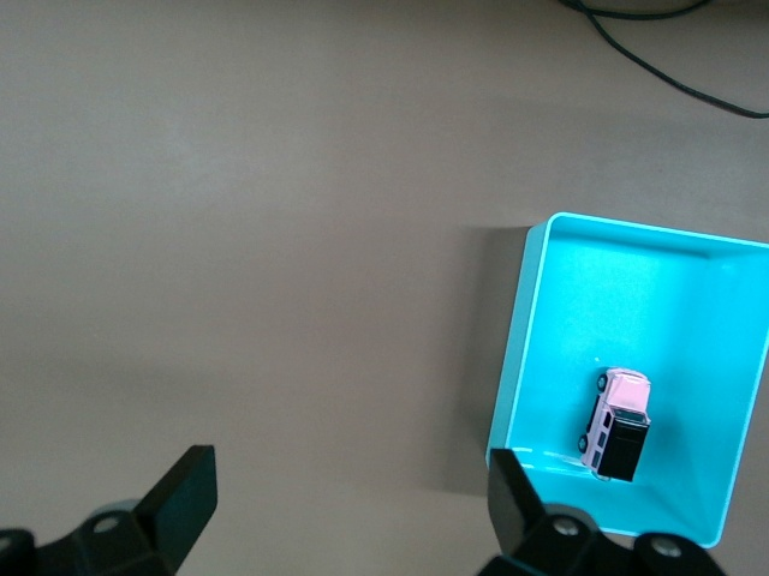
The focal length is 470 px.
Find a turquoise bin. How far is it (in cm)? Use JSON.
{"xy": [663, 303], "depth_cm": 55.7}
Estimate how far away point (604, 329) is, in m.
0.562
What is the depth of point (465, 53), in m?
0.532
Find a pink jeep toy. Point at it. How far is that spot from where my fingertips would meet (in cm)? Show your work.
Where the fingertips would meet: at (356, 459), depth ≈ 16.4 cm
Pink jeep toy: at (609, 447), depth ≈ 53.1 cm
Ahead = object depth − fingertip depth = 53.1 − 16.4 = 36.7 cm
Right of the fingertips ≈ 26.6 cm
Down from the fingertips ≈ 12.1 cm
Straight-line distance = √(ahead² + right² + down²) = √(36.7² + 26.6² + 12.1²) = 46.9 cm
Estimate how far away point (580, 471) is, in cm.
58.2
